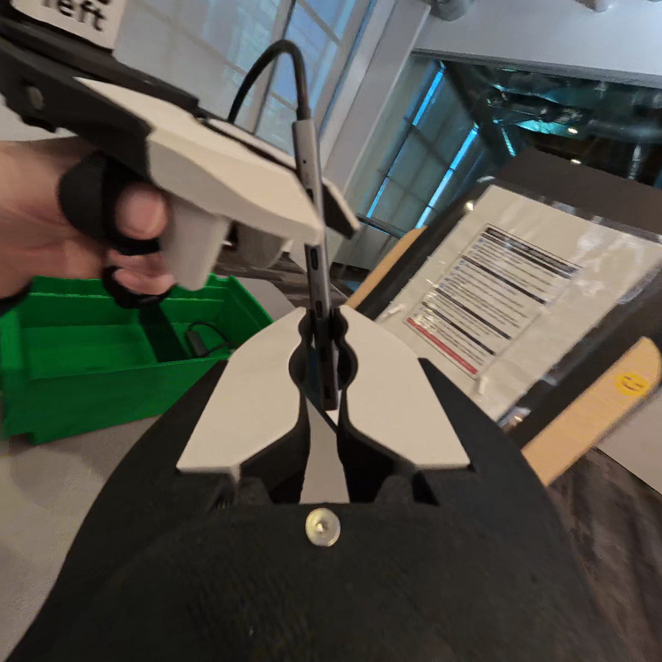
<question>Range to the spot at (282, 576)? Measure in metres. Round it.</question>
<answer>about 0.05 meters</answer>
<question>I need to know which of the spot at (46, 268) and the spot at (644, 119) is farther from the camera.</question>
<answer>the spot at (644, 119)</answer>
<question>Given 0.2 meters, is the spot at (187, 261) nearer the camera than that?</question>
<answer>yes</answer>
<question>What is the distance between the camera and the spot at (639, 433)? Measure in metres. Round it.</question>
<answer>about 2.87 meters</answer>
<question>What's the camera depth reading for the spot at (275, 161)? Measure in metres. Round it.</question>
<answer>about 0.12 meters</answer>
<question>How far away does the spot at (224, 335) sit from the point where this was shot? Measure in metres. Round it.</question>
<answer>about 0.54 meters</answer>
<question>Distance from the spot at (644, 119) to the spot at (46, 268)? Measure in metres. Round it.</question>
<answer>about 4.72 meters</answer>
